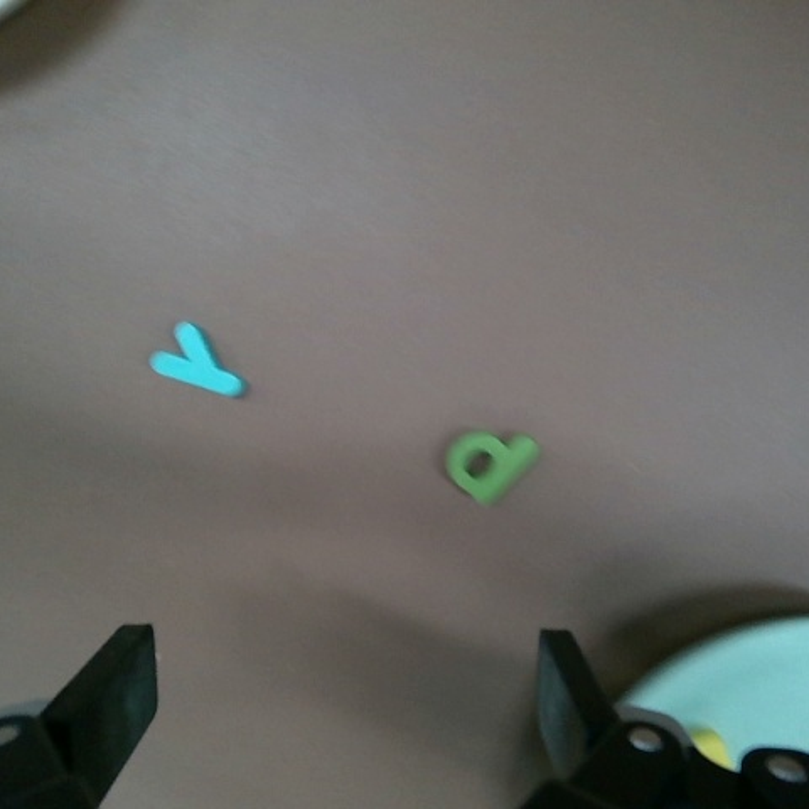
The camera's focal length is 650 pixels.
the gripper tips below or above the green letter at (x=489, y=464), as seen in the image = below
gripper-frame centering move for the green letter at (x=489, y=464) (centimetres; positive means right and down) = [+4.9, -2.6]
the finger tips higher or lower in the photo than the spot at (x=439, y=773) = higher
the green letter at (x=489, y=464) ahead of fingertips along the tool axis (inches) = 3.8
